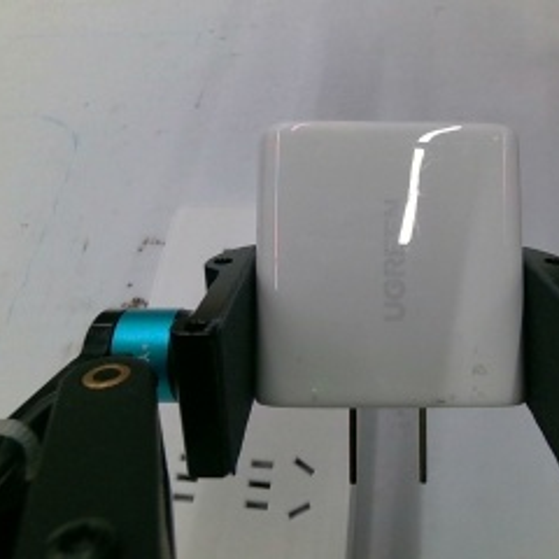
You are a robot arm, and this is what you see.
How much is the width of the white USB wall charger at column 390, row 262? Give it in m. 0.042
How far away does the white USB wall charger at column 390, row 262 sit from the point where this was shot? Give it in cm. 7.9
